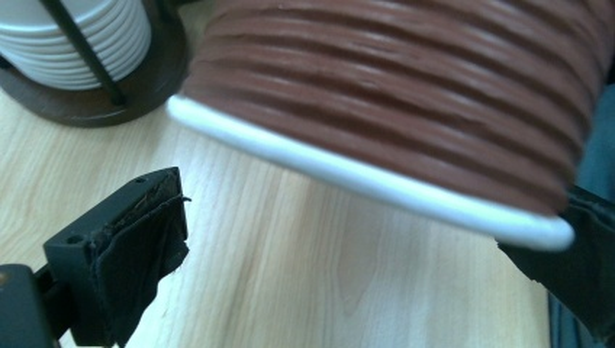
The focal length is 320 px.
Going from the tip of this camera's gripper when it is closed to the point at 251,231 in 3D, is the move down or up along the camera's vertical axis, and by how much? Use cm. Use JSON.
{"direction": "down", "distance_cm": 2.5}

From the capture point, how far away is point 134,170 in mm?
180

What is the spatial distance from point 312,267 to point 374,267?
3.7 centimetres

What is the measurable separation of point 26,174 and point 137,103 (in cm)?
6.9

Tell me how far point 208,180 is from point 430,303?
0.149 m

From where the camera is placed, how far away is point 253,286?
0.561 feet

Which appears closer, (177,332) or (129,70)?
(177,332)

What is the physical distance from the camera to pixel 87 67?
0.481ft

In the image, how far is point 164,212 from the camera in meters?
0.078

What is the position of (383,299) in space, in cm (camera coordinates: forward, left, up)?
(18.1, -4.4, -7.2)

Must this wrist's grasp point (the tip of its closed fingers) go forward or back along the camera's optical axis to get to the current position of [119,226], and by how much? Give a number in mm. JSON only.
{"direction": "back", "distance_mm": 49}

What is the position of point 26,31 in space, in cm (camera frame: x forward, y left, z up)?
(13.5, 12.1, 6.2)

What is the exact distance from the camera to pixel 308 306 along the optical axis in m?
0.172

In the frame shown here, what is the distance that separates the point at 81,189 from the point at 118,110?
0.048m

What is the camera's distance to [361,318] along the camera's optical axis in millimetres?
175

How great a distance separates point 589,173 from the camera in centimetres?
20.0

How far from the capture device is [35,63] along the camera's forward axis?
0.154 metres

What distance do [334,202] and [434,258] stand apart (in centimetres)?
7.1

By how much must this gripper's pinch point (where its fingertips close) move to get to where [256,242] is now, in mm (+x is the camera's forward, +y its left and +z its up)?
(65, 39, -32)

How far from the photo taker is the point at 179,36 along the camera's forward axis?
0.660ft

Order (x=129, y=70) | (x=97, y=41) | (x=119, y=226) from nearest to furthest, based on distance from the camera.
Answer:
(x=119, y=226), (x=97, y=41), (x=129, y=70)

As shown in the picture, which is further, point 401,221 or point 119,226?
point 401,221

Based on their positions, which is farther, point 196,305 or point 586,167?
point 586,167

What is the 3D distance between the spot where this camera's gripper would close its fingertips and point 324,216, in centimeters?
7.9

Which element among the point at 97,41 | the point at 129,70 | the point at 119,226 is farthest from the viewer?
the point at 129,70

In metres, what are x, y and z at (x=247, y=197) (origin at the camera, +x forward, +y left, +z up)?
(0.186, 0.036, -0.014)
